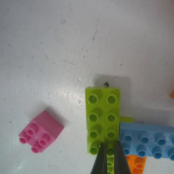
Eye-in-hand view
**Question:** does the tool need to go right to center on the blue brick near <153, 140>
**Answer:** yes

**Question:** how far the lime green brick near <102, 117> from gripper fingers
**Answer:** approx. 2.9 cm

